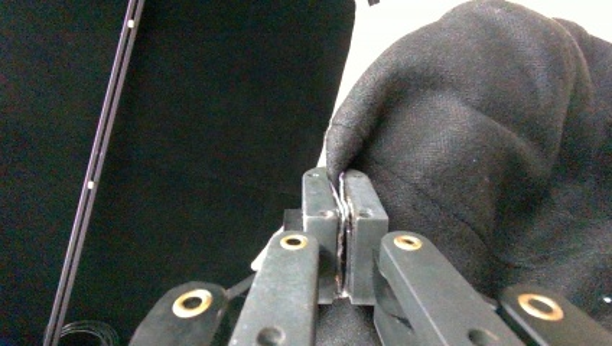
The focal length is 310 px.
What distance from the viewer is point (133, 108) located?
1.08m

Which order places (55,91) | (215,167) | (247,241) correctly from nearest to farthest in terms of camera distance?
(55,91) < (215,167) < (247,241)

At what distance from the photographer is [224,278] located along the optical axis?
1.40 meters

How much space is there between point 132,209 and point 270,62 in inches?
30.56

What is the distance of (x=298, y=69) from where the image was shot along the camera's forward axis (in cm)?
132.9

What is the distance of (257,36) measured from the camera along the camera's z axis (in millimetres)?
1221

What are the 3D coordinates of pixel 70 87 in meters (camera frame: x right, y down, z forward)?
(-0.729, -0.265, 0.964)

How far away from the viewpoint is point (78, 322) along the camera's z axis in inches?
45.55

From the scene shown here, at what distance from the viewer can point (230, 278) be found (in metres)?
1.42

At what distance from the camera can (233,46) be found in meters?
1.19

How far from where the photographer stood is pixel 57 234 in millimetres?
1036

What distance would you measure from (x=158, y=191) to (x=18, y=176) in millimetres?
400

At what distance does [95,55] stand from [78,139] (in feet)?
0.89

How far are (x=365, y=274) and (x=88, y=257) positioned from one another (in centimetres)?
133.7

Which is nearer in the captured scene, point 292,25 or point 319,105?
point 292,25

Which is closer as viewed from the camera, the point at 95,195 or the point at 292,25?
the point at 95,195

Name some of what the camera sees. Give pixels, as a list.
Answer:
- black cloth [491, 137]

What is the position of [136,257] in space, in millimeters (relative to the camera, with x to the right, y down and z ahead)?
(-651, 327, 1202)
